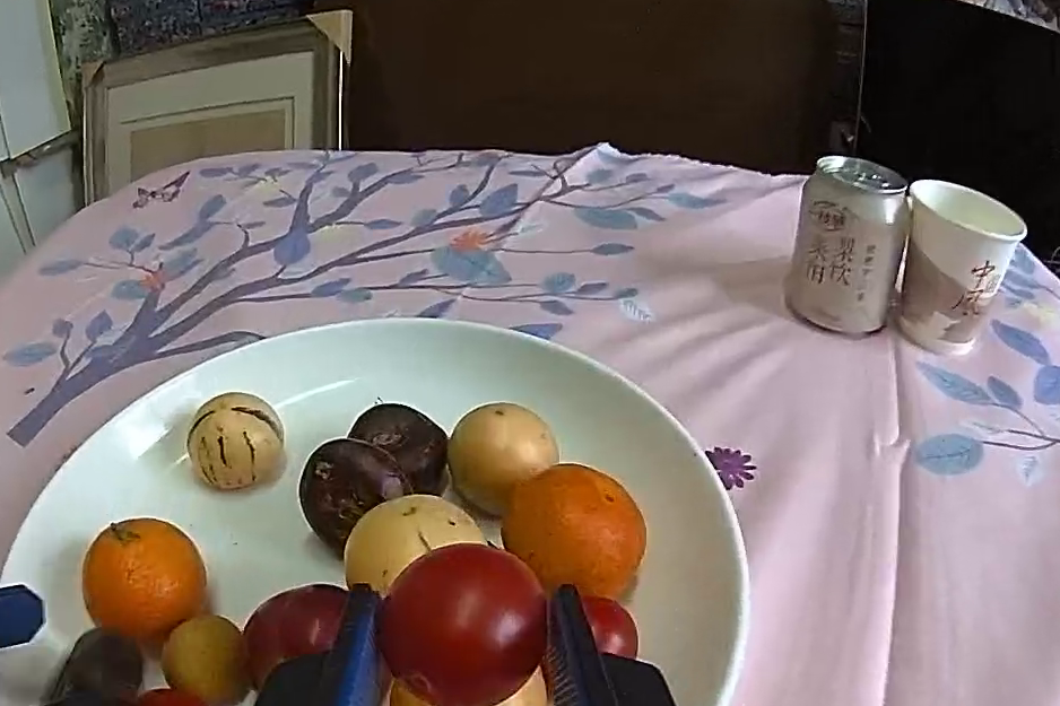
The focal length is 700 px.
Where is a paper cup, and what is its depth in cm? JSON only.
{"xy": [962, 233], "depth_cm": 28.3}
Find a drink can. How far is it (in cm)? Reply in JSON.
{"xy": [856, 202], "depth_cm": 31.1}
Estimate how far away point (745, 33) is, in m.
0.902
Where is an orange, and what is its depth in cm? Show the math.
Location: (573, 524)
Edges: (503, 520), (645, 537)
Size in pixels = √((645 − 503)² + (537 − 520)²) = 143 px
Physical size ≈ 4.5 cm
Depth = focal length × physical size / size in pixels = 700 × 4.5 / 143 = 22.0 cm
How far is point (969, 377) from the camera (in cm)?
30.7
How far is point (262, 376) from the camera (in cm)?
30.4
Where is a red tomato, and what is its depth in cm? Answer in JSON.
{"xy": [460, 636], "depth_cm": 11.0}
